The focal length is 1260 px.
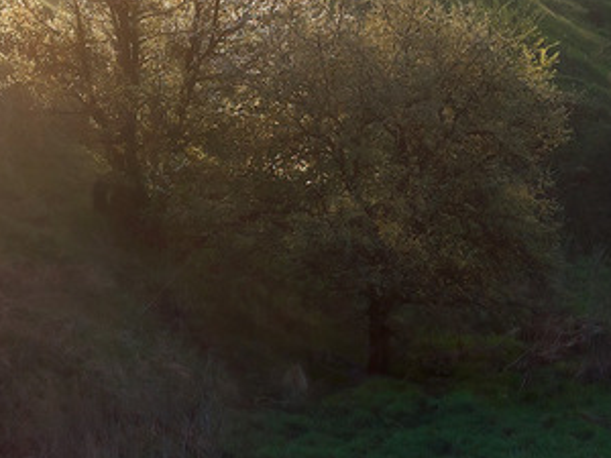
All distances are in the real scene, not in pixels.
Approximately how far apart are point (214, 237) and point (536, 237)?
16.6ft

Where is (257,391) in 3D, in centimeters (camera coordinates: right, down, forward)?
(-68, 243, 1926)

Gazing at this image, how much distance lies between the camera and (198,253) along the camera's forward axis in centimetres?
2091

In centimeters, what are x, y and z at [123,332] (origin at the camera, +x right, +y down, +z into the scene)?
(-256, 149, 1882)

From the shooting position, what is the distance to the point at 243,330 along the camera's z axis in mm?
20540

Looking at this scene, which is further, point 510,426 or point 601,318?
point 601,318

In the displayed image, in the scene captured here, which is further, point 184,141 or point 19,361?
point 184,141

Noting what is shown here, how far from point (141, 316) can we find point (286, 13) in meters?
5.27

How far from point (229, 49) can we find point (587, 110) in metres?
11.0

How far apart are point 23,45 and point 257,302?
217 inches

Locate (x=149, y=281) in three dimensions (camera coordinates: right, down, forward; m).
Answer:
(-2.39, 0.83, 20.51)

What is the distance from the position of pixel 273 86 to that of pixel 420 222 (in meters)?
3.11

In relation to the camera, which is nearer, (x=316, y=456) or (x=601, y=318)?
(x=316, y=456)

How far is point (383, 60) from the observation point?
19.5 m

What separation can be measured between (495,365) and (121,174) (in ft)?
22.7

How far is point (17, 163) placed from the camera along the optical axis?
22.0 meters

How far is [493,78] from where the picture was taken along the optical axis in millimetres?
19716

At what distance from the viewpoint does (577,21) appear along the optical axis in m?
36.5

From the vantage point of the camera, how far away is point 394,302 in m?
20.1

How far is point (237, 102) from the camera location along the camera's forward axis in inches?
812

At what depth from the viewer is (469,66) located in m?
19.8
